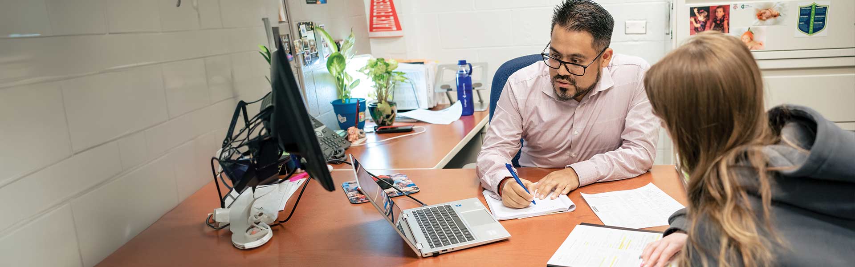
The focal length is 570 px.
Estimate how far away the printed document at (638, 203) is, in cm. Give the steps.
Opposite edges: (581, 193), (683, 206)
True size ≈ 25.7 cm
Size in pixels = √((683 − 581)² + (206 − 193)²) = 103 px
Depth = focal length × true size ÷ size in pixels = 570 × 25.7 ÷ 103 = 142.2 cm
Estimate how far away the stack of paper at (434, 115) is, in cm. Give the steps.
Opposite edges: (397, 116), (461, 103)
True size ≈ 32.1 cm
Size in pixels = √((461 − 397)² + (116 − 103)²) = 65 px
Depth = focal length × true size ÷ size in pixels = 570 × 32.1 ÷ 65 = 281.5 cm
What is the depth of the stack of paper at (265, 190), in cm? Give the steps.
Opposite edges: (224, 200), (303, 184)
True size ≈ 23.4 cm
Size in pixels = √((303 − 224)² + (200 − 184)²) = 81 px
Depth = focal length × true size ÷ size in pixels = 570 × 23.4 ÷ 81 = 164.7 cm
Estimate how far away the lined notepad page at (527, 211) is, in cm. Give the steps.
Opposite edges: (486, 202), (576, 208)
True size ≈ 22.7 cm
Size in pixels = √((576 − 486)² + (208 − 202)²) = 90 px
Depth = focal length × true size ÷ size in pixels = 570 × 22.7 ÷ 90 = 143.8 cm
